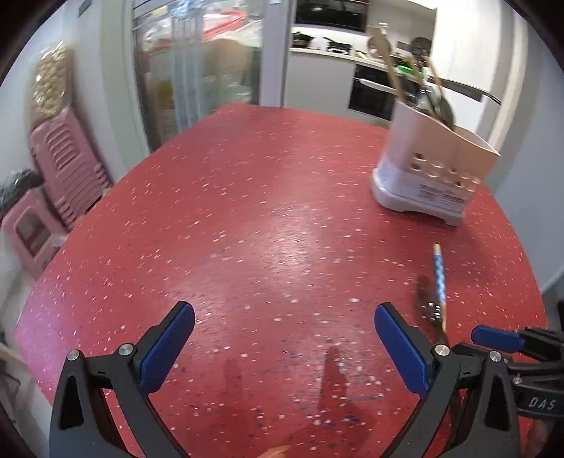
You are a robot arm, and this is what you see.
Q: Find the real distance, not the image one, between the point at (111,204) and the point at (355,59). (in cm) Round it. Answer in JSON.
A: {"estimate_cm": 196}
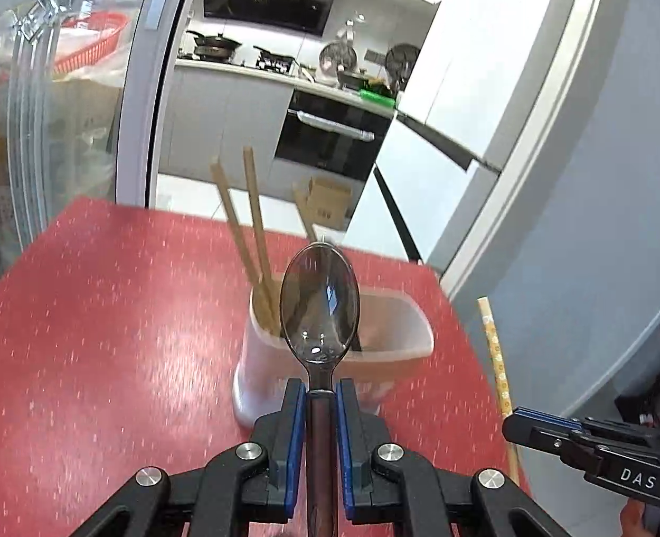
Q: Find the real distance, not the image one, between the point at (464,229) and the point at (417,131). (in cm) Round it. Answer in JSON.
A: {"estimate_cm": 50}
